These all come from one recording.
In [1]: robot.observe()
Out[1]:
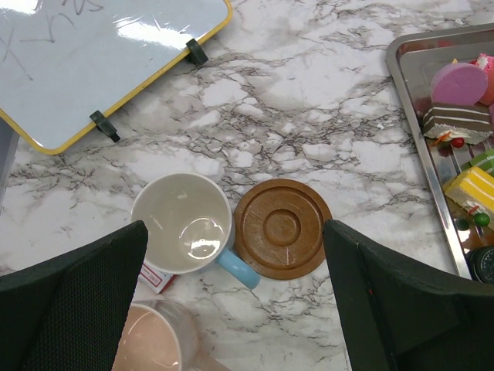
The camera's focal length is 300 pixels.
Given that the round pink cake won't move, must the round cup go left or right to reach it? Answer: right
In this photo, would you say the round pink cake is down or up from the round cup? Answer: up
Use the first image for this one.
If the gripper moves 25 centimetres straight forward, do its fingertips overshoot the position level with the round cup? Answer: Yep.
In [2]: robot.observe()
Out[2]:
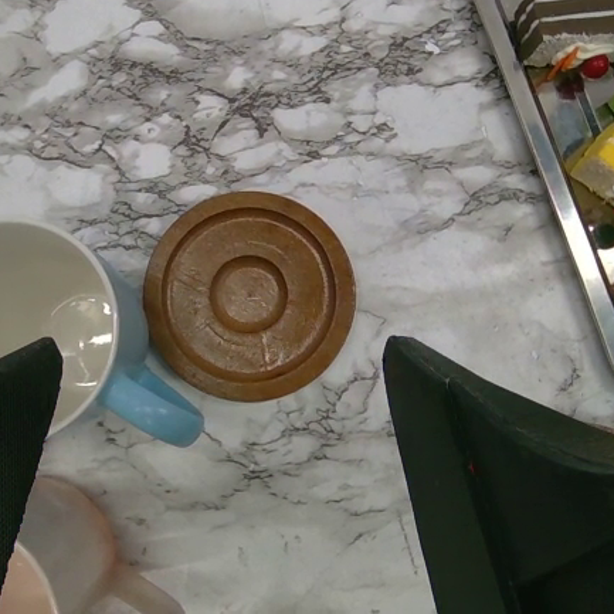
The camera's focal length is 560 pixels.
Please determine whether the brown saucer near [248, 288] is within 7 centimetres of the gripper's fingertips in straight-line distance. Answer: Nope.
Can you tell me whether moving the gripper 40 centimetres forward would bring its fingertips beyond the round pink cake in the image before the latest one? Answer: Yep.
